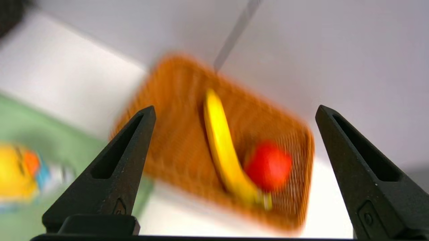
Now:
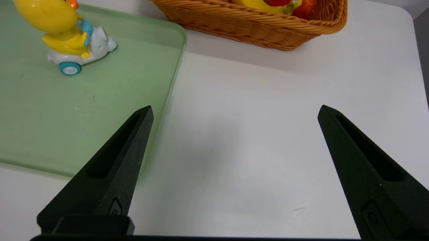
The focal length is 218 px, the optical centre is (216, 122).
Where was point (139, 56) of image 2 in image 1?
hidden
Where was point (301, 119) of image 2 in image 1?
out of view
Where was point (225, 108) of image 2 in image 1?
out of view
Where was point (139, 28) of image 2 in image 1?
hidden
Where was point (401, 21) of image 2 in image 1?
hidden
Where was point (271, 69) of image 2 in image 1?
[232, 226]
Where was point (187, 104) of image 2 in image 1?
out of view
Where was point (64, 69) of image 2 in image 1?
out of view
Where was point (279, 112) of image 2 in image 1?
out of view
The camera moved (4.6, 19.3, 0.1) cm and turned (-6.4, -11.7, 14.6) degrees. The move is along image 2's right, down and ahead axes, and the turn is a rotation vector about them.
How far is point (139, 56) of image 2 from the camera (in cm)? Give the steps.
Match in image 1: hidden, so can't triangulate
Estimated depth ~ 33.7 cm
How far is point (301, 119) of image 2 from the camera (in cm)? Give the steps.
Match in image 1: out of view, so can't triangulate
Estimated depth ~ 31.9 cm
